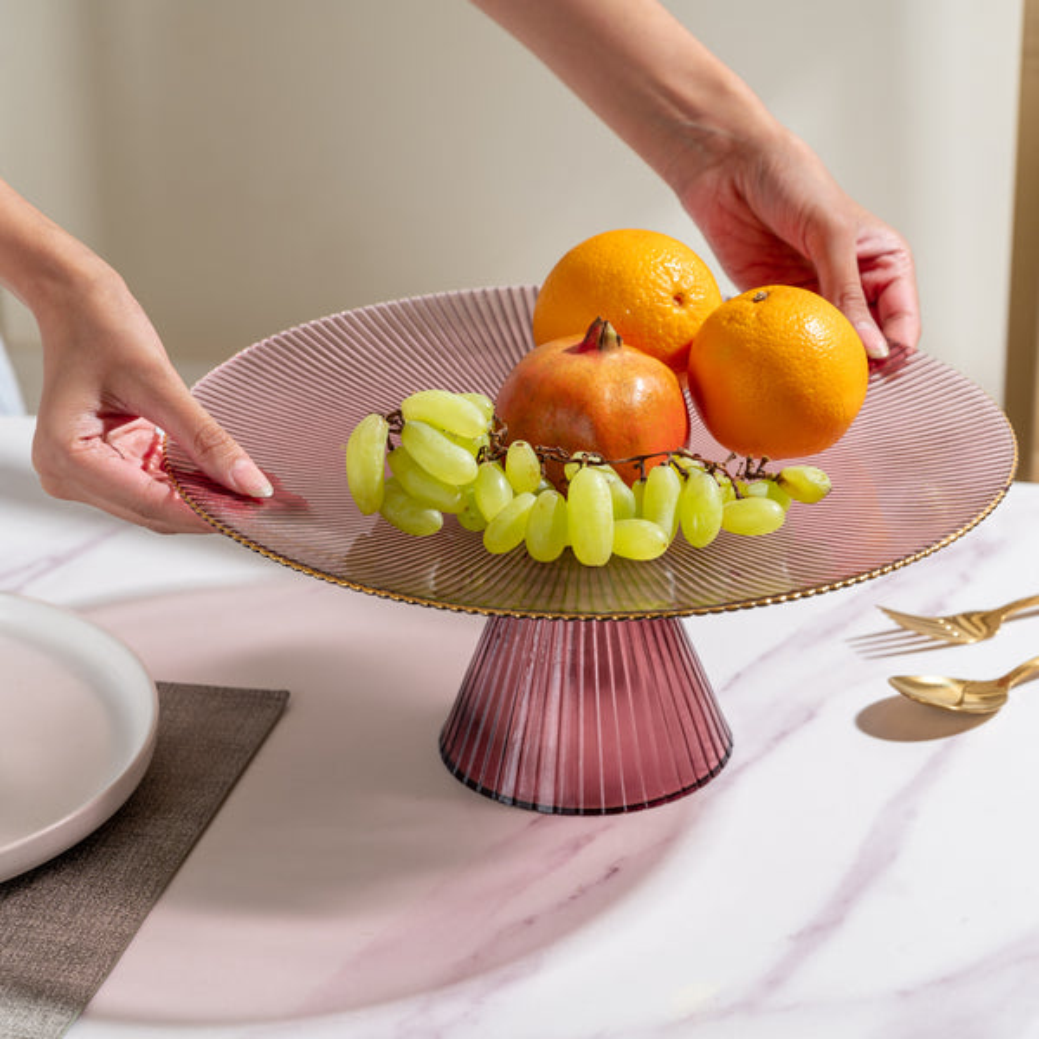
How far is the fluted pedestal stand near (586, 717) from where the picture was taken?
About 81.8 cm.

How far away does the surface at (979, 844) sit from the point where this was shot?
About 79.5 cm.

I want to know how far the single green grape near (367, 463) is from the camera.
About 76.3 cm.

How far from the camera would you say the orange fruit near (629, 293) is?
About 84.5 cm.

